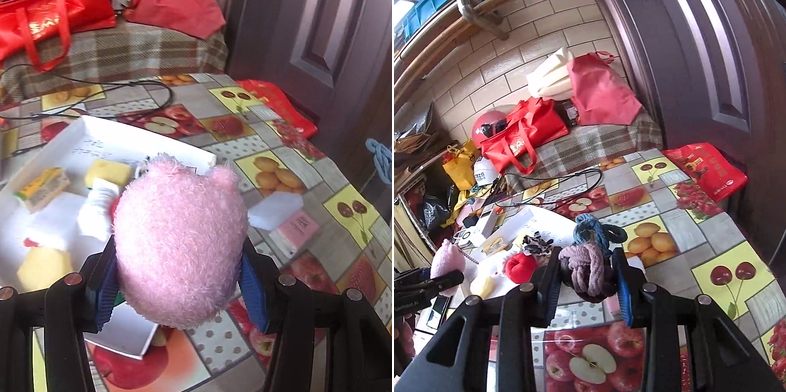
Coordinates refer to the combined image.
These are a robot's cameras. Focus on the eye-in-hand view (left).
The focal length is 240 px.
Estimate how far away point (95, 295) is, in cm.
6.9
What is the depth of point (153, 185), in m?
0.096
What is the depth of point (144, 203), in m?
0.091
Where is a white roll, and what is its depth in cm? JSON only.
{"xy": [98, 209], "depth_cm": 25.9}
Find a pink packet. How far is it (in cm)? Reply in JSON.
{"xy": [296, 231], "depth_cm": 30.1}
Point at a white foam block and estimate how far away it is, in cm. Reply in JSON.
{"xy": [277, 209], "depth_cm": 31.8}
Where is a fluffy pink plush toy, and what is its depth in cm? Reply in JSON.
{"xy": [180, 240], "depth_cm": 8.3}
